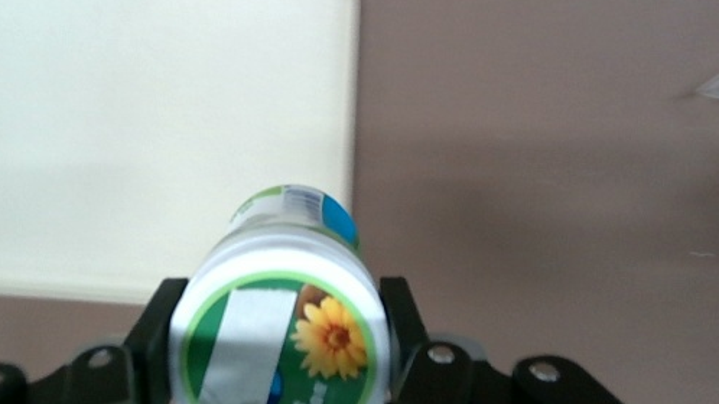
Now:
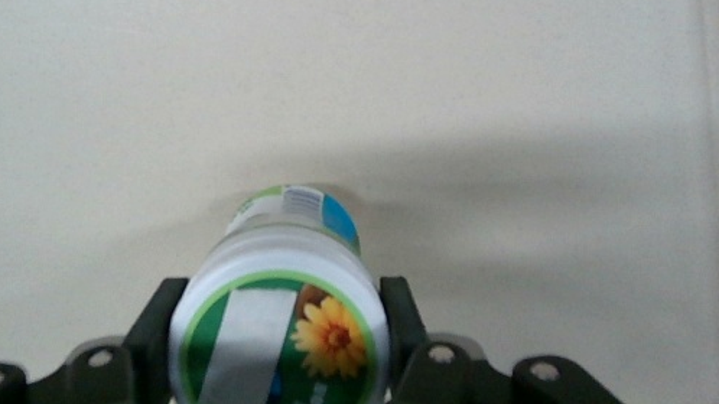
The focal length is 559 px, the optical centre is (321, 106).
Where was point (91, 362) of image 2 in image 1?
on the gripper
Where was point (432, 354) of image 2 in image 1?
on the gripper
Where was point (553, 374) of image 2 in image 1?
on the gripper
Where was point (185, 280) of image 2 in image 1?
on the gripper
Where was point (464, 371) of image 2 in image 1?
on the gripper
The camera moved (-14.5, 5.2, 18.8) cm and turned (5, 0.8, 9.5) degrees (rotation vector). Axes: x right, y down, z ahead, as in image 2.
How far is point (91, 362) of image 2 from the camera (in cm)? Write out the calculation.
Match in image 1: it moves with the camera, so can't triangulate
Depth by eye ≈ 10.3 cm
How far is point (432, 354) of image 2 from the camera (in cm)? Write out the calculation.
Match in image 1: it moves with the camera, so can't triangulate
Depth by eye ≈ 10.4 cm
